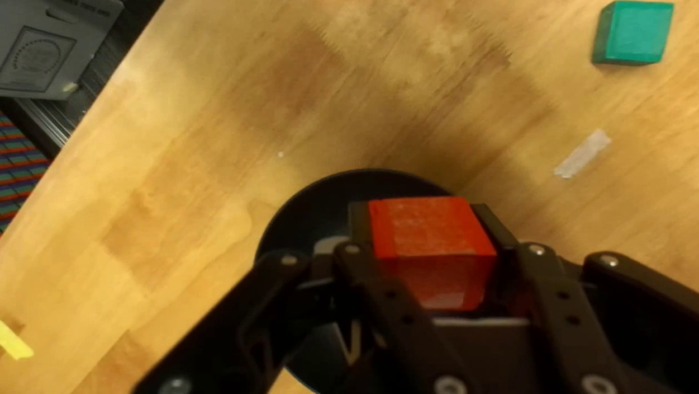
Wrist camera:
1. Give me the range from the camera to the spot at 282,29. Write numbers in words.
twelve inches
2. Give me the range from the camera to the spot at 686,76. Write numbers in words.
ten inches
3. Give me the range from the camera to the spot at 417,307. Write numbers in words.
four inches
